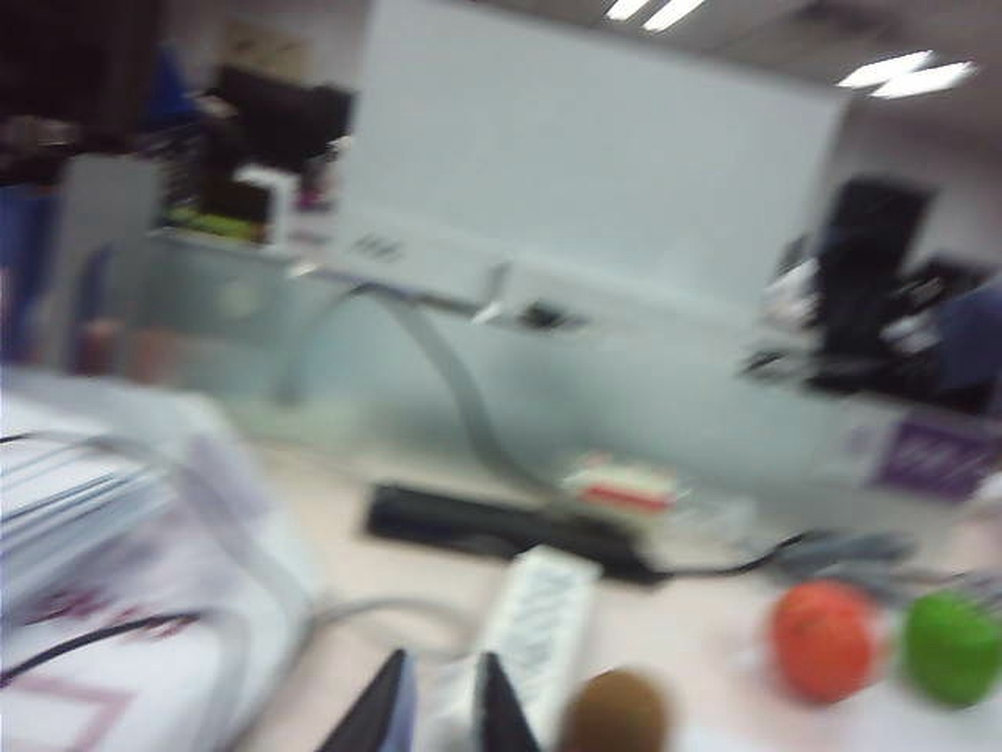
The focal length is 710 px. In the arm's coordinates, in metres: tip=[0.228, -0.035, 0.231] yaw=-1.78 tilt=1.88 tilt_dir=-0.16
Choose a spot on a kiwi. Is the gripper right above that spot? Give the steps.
Kiwi: at (616, 712)
Where the gripper would land: below the image
Error right in the image ≈ 0.097 m
Error up in the image ≈ 0.247 m
Image right, in the arm's axes = (cos(yaw), sin(yaw)) = (cos(-1.78), sin(-1.78)) = (-0.208, -0.978)
Image up, in the arm's axes = (-sin(yaw), cos(yaw)) = (0.978, -0.208)
Move = error right × image right + error up × image up = 0.097 × (-0.208, -0.978) + 0.247 × (0.978, -0.208) = (0.221, -0.146) m
Goal = tip + move = (0.228, -0.035) + (0.221, -0.146) = (0.449, -0.181) m
Distance to move = √(0.221² + (-0.146)²) = 0.265 m
Lined up (within 0.02 m)? 0.265 ≥ 0.02, so no
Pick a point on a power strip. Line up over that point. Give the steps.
Power strip: at (540, 610)
Where the gripper would land: below the image
Error right in the image ≈ 0.060 m
Error up in the image ≈ 0.342 m
Image right, in the arm's axes = (cos(yaw), sin(yaw)) = (cos(-1.78), sin(-1.78)) = (-0.208, -0.978)
Image up, in the arm's axes = (-sin(yaw), cos(yaw)) = (0.978, -0.208)
Move = error right × image right + error up × image up = 0.060 × (-0.208, -0.978) + 0.342 × (0.978, -0.208) = (0.322, -0.130) m
Goal = tip + move = (0.228, -0.035) + (0.322, -0.130) = (0.550, -0.165) m
Distance to move = √(0.322² + (-0.130)²) = 0.347 m
Lined up already (within 0.02 m)? 0.347 ≥ 0.02, so no
